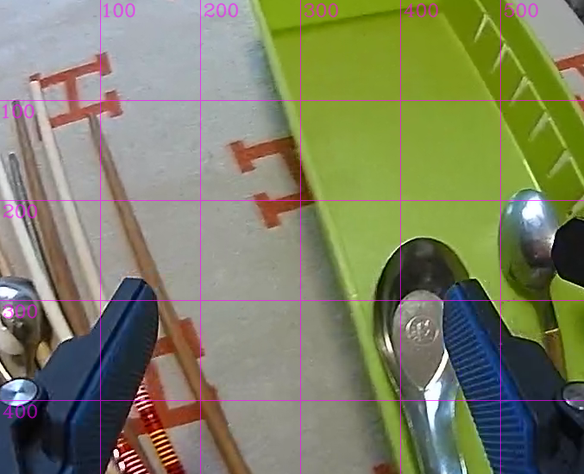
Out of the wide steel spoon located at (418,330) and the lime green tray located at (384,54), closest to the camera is the wide steel spoon.
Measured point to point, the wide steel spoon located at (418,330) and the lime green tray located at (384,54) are 14.1 cm apart.
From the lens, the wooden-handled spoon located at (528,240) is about 20.8 cm away.
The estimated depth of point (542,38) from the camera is 26.6 cm.
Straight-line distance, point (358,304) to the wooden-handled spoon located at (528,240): 9.2 cm.
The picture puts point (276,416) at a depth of 19.6 cm.
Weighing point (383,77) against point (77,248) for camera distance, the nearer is point (77,248).
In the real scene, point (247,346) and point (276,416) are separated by 3.0 cm, point to point.
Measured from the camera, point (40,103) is 24.2 cm away.
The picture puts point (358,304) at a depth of 16.3 cm.
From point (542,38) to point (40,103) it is 27.8 cm.
